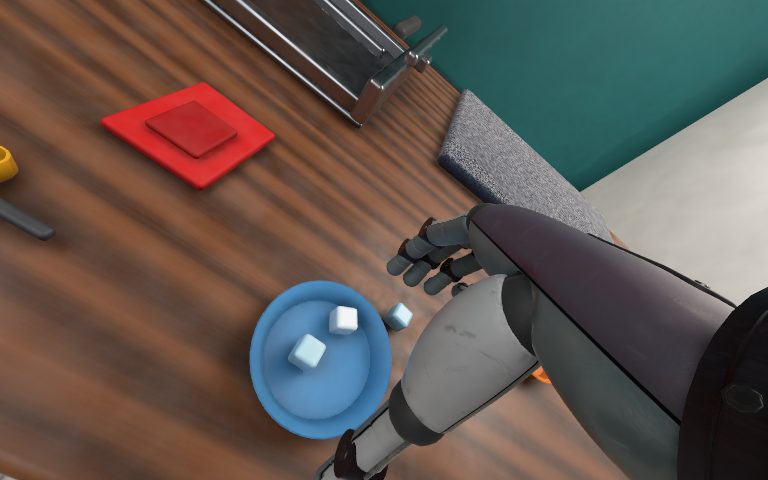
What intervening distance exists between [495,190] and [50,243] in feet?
2.229

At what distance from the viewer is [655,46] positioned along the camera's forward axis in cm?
257.1

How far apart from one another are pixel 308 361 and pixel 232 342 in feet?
0.227

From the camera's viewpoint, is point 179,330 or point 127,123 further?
point 127,123

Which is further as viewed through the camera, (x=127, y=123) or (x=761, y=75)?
(x=761, y=75)

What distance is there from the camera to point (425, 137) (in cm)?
66.8

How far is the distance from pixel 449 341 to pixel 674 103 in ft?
13.559

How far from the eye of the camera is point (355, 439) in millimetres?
113

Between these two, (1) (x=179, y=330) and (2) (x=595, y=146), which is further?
(2) (x=595, y=146)

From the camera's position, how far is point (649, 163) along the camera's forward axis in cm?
271.8

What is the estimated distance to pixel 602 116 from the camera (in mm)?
3028

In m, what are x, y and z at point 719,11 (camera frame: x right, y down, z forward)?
(2.737, -1.864, 2.331)

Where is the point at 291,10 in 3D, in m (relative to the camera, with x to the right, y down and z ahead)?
(-0.192, -0.477, 0.594)

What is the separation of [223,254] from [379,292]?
18.3 centimetres

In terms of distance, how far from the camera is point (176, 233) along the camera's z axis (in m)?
0.272

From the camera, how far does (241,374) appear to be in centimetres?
24.4

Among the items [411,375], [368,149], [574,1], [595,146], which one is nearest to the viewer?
[411,375]

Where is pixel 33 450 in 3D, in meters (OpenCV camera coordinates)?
(-0.208, 0.125, 0.170)

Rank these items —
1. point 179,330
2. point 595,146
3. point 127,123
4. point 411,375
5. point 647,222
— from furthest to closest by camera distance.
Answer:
point 595,146
point 647,222
point 127,123
point 179,330
point 411,375

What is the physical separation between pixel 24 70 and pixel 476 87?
11.770ft

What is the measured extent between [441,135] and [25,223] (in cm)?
70.4

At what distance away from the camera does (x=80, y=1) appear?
0.345 meters

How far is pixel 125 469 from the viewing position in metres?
0.185
